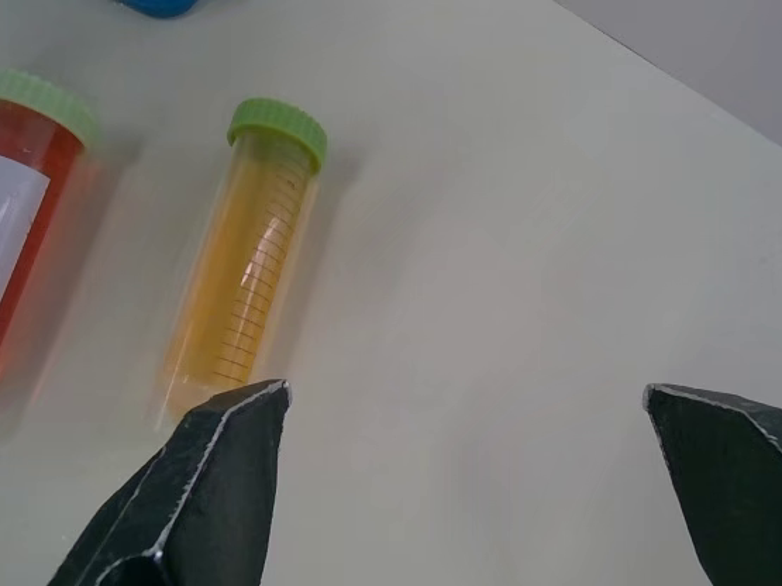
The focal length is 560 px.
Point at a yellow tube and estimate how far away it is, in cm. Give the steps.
Pixel: (251, 268)
Endpoints: (201, 253), (288, 277)
Apparent span = √((288 − 201)² + (277 − 253)²) = 90 px
True span ≈ 3.1 cm
Distance = focal length × true span ÷ apparent span = 560 × 3.1 ÷ 90 = 19.3 cm
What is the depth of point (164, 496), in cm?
6.2
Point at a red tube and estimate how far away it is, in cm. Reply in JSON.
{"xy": [19, 212], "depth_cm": 17.6}
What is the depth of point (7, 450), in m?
0.179
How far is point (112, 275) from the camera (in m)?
0.200
